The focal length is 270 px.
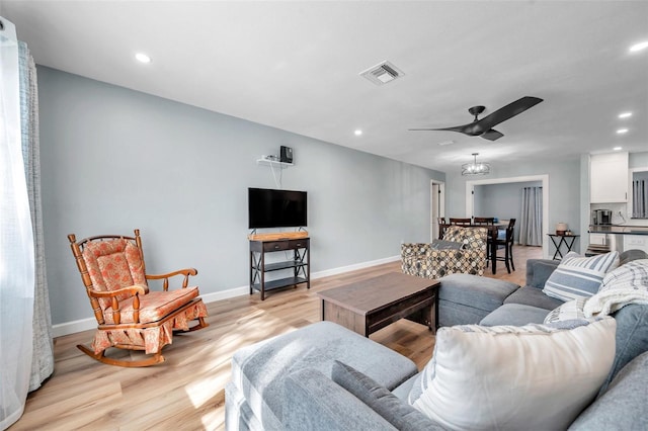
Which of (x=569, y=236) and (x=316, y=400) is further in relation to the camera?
(x=569, y=236)

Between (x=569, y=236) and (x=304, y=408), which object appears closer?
(x=304, y=408)

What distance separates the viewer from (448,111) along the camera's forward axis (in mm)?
3365

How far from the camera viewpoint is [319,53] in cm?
219

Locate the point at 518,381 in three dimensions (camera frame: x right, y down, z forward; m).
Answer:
(0.41, 0.35, 0.58)

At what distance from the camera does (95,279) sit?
7.18 feet

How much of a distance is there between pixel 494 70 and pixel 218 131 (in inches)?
123

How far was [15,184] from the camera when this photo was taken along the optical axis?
164 centimetres

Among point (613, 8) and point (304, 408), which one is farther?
point (613, 8)

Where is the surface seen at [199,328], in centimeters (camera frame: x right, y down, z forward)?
(-118, 107, 257)

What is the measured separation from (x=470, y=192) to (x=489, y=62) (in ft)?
20.1

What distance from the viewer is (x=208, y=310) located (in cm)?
322

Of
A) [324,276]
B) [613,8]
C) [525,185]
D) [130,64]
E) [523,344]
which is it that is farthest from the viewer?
[525,185]

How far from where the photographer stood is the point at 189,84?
9.01ft

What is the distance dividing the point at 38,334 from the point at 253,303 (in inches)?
76.5

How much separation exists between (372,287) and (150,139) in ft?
9.46

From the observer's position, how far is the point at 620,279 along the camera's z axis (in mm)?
1414

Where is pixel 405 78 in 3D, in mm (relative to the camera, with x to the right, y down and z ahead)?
(776, -1307, 2580)

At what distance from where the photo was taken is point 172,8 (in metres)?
1.73

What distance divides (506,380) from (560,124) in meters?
4.67

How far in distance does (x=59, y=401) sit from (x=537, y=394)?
2.54m

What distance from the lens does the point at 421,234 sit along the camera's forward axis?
7312mm

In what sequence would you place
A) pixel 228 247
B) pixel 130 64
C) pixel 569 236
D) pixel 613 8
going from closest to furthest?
pixel 613 8 → pixel 130 64 → pixel 228 247 → pixel 569 236
